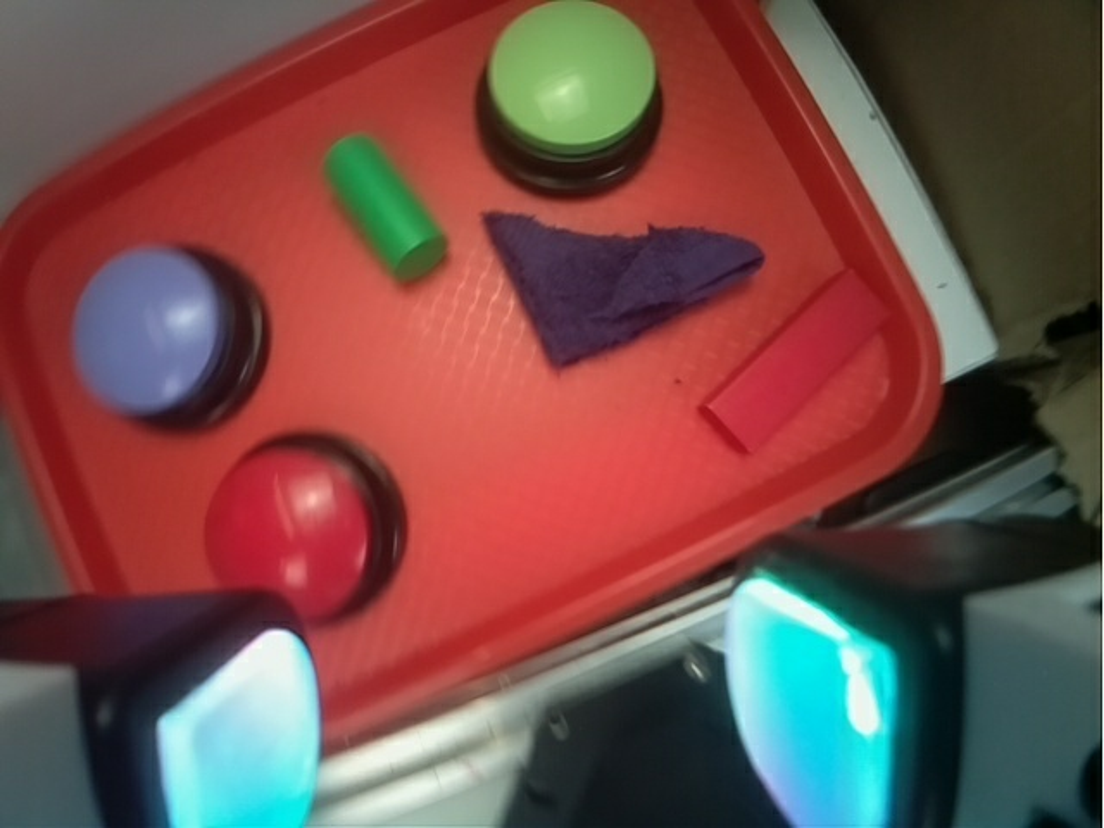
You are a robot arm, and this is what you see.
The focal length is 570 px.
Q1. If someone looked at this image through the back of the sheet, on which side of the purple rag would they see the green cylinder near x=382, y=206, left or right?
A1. right

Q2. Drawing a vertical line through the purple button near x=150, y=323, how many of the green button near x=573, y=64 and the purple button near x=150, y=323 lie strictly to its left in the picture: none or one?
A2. none

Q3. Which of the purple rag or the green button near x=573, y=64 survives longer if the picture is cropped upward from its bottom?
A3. the green button

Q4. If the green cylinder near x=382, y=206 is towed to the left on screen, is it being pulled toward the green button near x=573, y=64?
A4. no

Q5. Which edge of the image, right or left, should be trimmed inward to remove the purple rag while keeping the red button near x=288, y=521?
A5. right

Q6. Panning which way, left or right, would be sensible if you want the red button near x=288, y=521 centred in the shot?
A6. left

